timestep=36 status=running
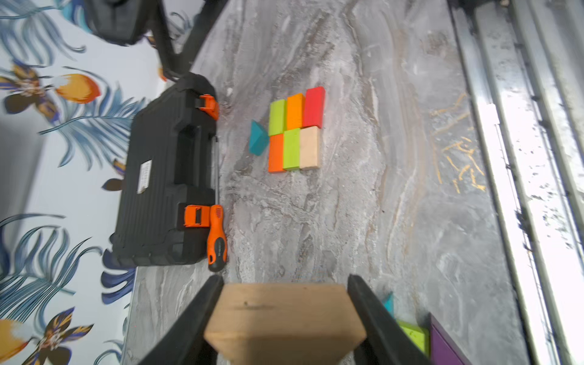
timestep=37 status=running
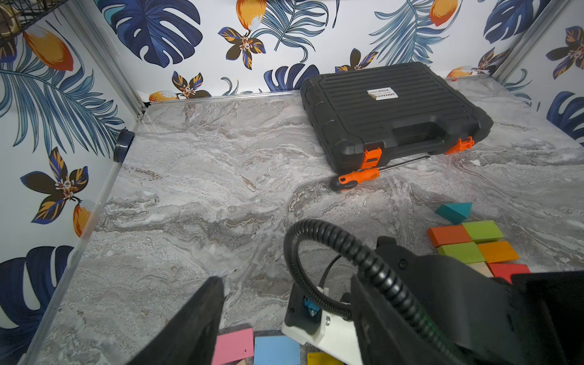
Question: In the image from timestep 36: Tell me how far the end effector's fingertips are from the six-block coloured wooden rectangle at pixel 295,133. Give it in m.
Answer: 0.255

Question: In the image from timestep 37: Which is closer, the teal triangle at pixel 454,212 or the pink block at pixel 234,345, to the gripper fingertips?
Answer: pink block

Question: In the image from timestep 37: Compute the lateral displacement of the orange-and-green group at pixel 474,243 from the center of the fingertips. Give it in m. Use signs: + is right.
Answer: 0.317

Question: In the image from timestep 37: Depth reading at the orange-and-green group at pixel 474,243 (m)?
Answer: 0.346

